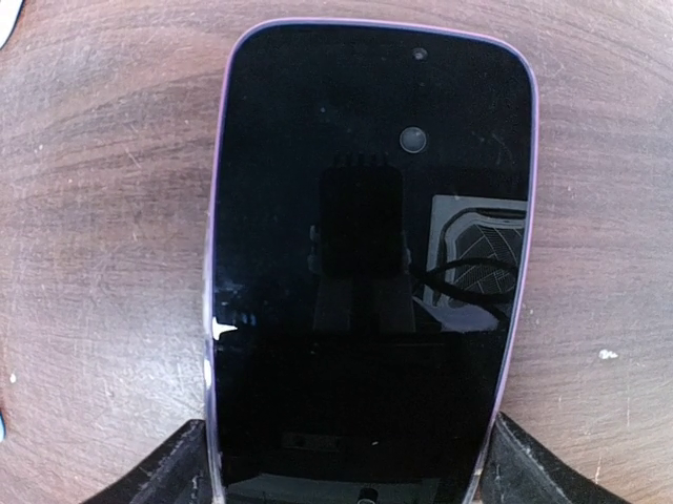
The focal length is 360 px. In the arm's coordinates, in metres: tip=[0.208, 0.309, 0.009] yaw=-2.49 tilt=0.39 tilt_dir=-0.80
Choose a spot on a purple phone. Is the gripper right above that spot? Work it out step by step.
Purple phone: pixel (368, 246)
Spot straight below the gripper: (347, 440)
Gap right in the image ≈ 0.006 m
Gap up in the image ≈ 0.056 m
Image right, in the arm's axes = (cos(yaw), sin(yaw)) = (cos(-2.49), sin(-2.49)) = (-0.795, -0.606)
Image up, in the arm's axes = (-sin(yaw), cos(yaw)) = (0.606, -0.795)
Move = gap right * image right + gap up * image up = 0.006 * (-0.795, -0.606) + 0.056 * (0.606, -0.795) = (0.029, -0.048) m
Goal = tip + move = (0.208, 0.309) + (0.029, -0.048) = (0.237, 0.261) m
Distance to move = sqrt(0.029^2 + (-0.048)^2) = 0.056 m
Lined up (within 0.02 m)? 0.056 >= 0.02, so no
